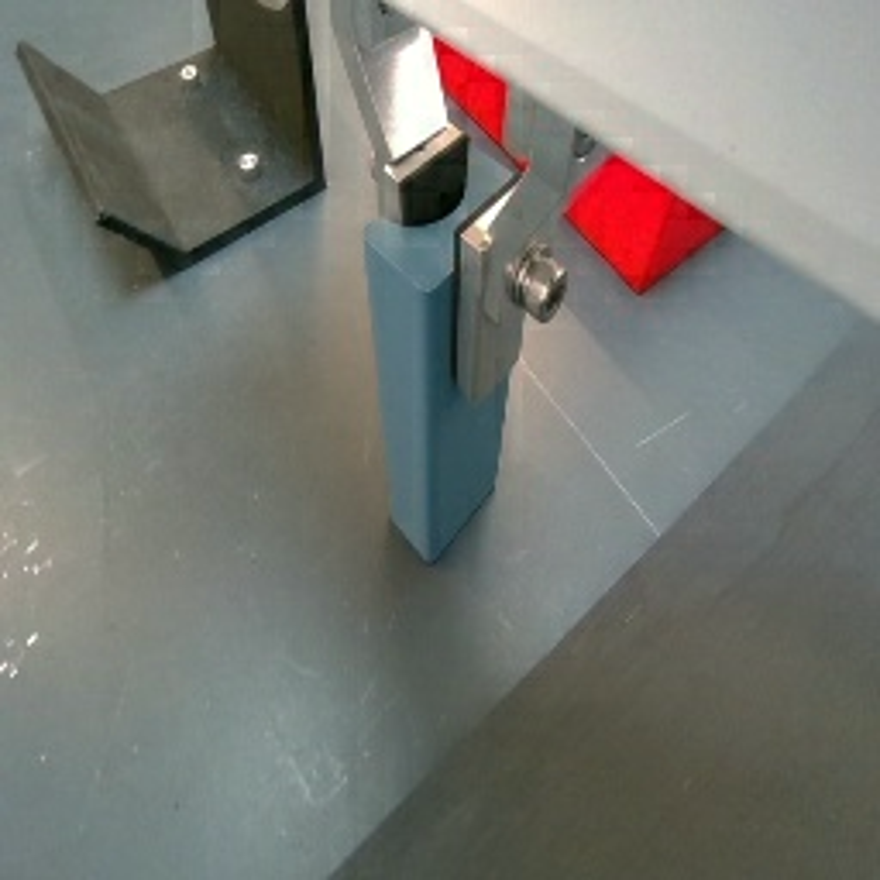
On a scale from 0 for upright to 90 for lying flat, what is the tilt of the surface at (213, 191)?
about 89 deg
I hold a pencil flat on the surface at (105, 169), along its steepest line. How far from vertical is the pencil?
about 40 deg
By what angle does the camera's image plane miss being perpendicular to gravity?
about 33 deg
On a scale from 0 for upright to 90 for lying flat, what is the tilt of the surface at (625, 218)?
about 0 deg
